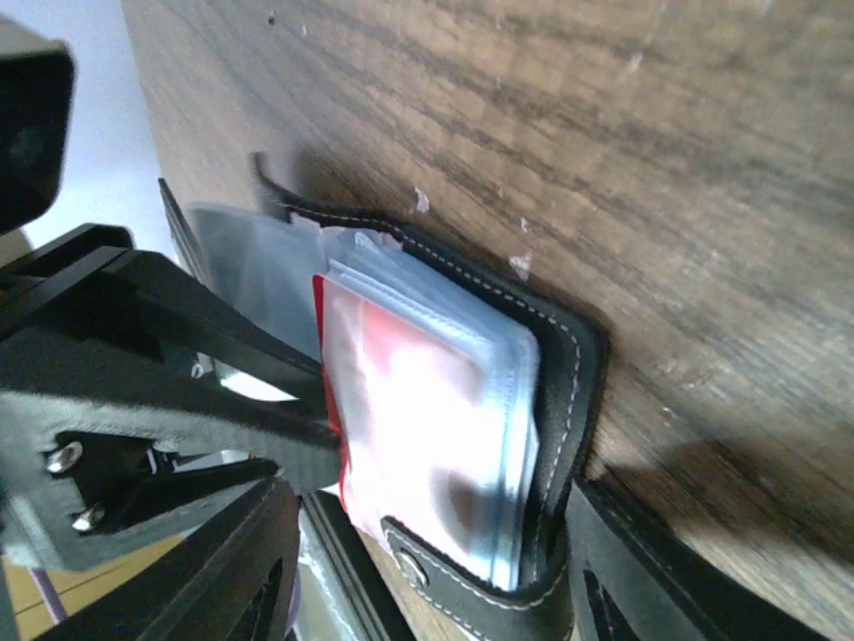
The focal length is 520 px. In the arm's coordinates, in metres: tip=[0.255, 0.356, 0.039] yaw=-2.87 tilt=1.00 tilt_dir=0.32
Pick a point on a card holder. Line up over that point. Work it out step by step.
Card holder: pixel (535, 610)
Spot straight below the gripper: (496, 477)
Offset right in the image ≈ 0.019 m
Offset up in the image ≈ -0.013 m
Image right, in the arm's axes = (cos(yaw), sin(yaw)) = (cos(-2.87), sin(-2.87)) = (-0.963, -0.268)
Image up, in the arm's axes = (-sin(yaw), cos(yaw)) = (0.268, -0.963)
Move = offset right · image right + offset up · image up = 0.019 · (-0.963, -0.268) + (-0.013) · (0.268, -0.963) = (-0.022, 0.007) m
Target = tip + move = (0.255, 0.356) + (-0.022, 0.007) = (0.233, 0.363) m
Length of the move = √((-0.022)² + 0.007²) = 0.023 m
Lined up already (within 0.02 m)? 0.023 ≥ 0.02, so no
